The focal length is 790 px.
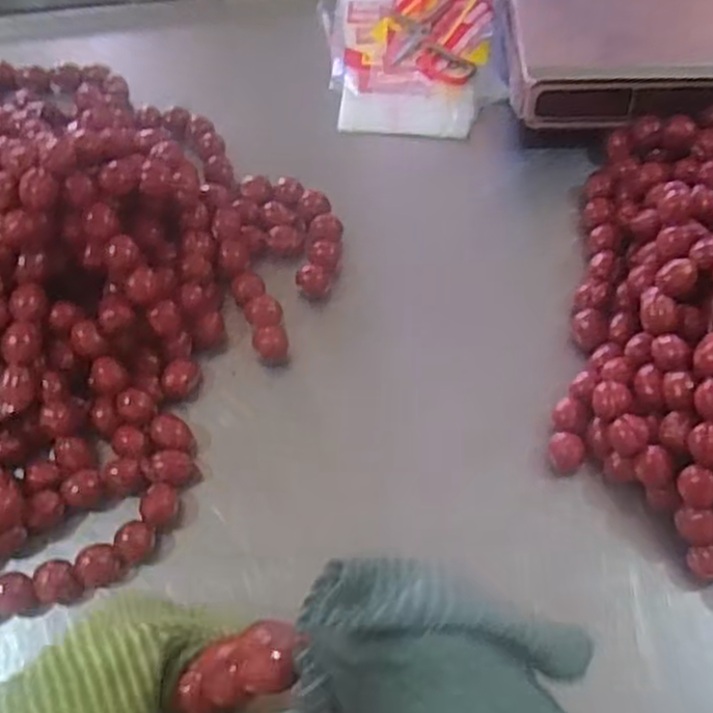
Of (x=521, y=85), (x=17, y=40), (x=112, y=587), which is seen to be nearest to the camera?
(x=112, y=587)

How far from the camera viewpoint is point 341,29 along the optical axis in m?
0.998

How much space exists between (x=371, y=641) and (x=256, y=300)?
51.3 centimetres

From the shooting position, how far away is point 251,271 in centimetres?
84.6

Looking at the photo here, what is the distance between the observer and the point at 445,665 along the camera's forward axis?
0.344m

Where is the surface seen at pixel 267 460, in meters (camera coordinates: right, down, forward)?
(-0.087, 0.101, 0.770)

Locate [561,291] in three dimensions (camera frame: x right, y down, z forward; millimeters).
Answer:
(245, -78, 943)

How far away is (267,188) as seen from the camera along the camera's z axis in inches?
34.78

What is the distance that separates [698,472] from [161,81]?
2.833ft

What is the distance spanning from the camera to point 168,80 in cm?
110.7

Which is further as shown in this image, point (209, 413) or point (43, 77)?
point (43, 77)

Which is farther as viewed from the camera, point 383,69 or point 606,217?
point 383,69

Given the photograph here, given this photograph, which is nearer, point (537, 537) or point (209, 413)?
point (537, 537)

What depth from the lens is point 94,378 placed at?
747 millimetres

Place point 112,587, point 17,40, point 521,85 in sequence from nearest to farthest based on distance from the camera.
point 112,587 → point 521,85 → point 17,40

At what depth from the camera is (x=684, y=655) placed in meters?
0.669

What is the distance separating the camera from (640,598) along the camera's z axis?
0.682 m

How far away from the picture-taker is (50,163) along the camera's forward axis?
0.740 m

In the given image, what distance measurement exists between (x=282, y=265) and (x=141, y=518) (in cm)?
30.9

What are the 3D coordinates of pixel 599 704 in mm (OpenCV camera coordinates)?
(202, 289, 658)

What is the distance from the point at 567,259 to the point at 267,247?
0.355 m

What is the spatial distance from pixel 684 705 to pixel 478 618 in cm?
41.1

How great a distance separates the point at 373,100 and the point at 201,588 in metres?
0.590
